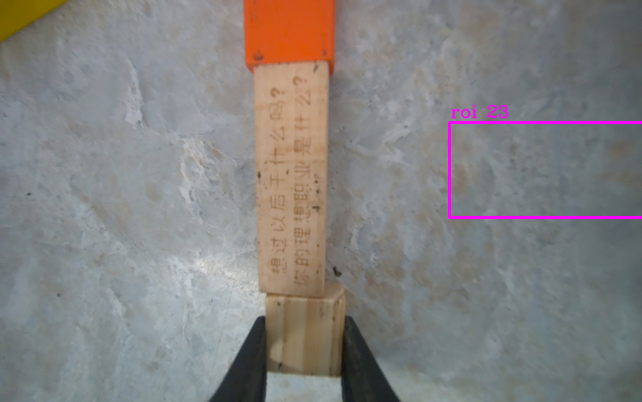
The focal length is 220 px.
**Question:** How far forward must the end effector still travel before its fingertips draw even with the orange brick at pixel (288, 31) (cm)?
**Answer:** 2.4 cm

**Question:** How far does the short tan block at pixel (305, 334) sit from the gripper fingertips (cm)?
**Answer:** 1.2 cm

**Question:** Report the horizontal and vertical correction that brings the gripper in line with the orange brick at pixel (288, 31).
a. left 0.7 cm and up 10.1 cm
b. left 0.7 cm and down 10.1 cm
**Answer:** a

